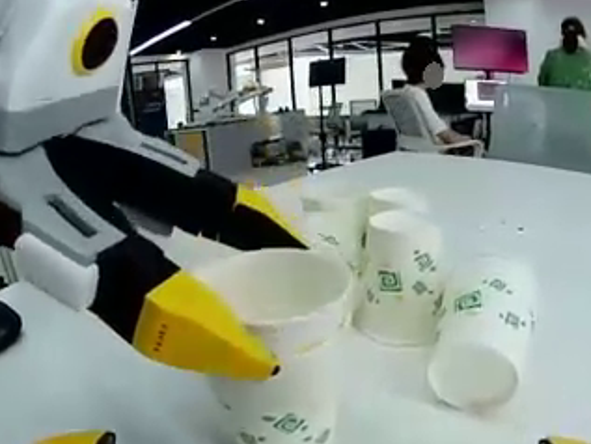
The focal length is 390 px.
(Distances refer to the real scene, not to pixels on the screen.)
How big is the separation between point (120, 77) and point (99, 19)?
4.4 centimetres

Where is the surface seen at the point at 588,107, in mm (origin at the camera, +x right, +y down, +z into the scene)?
(1070, -456, 1119)

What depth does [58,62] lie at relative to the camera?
0.390 ft

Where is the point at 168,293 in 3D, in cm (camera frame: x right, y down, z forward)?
(-4.0, 2.2, 11.7)

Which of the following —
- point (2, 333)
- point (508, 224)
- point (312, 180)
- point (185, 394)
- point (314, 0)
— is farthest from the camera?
point (314, 0)

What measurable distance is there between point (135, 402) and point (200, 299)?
0.162m

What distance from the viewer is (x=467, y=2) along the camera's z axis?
14.735 ft

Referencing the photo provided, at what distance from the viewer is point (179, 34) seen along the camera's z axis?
5377 mm

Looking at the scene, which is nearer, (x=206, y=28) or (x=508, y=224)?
(x=508, y=224)

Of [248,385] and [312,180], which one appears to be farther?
[312,180]

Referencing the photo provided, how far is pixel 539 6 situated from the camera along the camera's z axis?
3.617m

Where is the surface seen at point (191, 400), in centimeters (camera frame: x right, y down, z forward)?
(-6.9, 11.4, 23.0)

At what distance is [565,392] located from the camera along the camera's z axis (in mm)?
187

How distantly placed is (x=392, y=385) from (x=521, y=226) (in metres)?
0.369

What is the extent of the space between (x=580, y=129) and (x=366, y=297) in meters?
1.391

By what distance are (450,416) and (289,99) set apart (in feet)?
18.296

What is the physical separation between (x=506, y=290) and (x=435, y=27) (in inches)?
224.04

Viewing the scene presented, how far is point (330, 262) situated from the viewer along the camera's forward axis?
170 millimetres

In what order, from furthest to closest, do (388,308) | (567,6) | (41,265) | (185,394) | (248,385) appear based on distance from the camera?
1. (567,6)
2. (388,308)
3. (185,394)
4. (248,385)
5. (41,265)

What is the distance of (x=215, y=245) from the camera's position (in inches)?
20.19

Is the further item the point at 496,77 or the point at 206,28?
the point at 206,28

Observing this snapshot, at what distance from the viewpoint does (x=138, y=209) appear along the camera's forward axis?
19.1 centimetres

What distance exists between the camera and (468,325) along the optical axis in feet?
0.624
